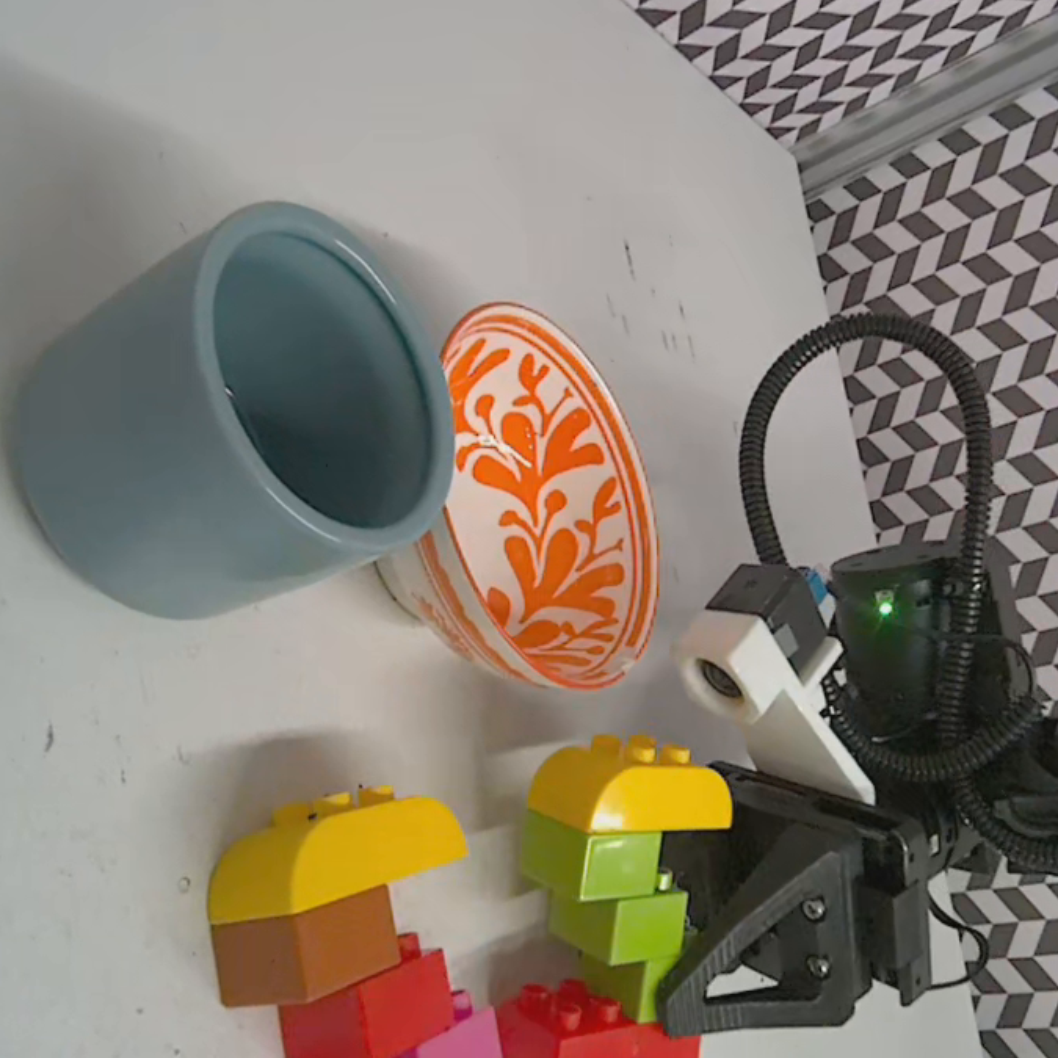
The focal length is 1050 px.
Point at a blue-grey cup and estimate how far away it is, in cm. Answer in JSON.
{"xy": [289, 414], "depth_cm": 28.3}
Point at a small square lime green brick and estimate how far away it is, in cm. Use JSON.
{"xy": [582, 864], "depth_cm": 32.3}
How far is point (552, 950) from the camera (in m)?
0.38
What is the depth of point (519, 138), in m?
0.49
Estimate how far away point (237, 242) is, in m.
0.23
